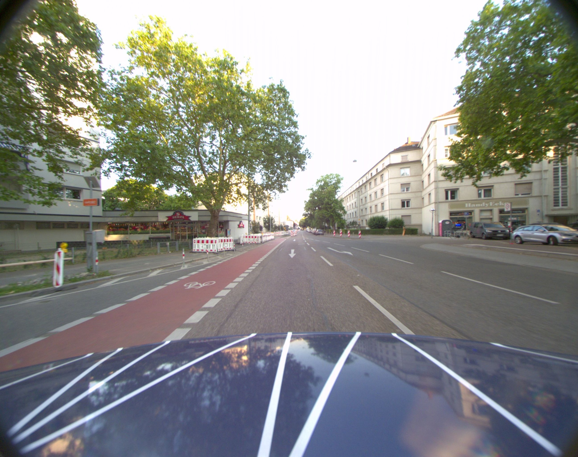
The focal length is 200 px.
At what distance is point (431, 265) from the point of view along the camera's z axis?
872 cm

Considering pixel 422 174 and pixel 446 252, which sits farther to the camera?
pixel 422 174

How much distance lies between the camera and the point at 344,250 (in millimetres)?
14332

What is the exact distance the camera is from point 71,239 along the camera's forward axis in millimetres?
21017

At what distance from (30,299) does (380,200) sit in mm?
48066

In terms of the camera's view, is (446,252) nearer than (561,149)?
Yes

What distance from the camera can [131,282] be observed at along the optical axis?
24.2 feet

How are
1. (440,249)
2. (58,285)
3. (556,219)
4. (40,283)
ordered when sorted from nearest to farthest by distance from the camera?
(58,285) → (40,283) → (440,249) → (556,219)

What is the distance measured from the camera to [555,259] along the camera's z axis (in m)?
9.63

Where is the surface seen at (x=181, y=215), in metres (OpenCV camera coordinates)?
(-12.47, -1.73, 23.21)

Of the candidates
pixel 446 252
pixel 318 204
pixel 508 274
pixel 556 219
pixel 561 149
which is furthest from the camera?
pixel 318 204

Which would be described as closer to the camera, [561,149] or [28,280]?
[28,280]

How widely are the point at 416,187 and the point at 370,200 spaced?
1418cm

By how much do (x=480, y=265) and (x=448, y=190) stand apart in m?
25.3

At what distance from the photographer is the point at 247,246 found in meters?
22.7

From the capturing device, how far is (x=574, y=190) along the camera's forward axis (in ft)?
77.3

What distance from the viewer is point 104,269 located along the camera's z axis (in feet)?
31.4

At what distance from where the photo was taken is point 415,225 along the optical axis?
37597mm

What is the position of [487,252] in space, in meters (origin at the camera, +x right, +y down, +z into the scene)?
(11.89, 1.32, 12.20)

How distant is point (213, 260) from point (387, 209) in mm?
37755

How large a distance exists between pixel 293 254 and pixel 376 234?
25603 millimetres

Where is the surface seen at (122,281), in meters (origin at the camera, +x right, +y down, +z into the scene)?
(-6.34, 1.91, 7.69)

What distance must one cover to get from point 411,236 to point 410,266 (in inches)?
919
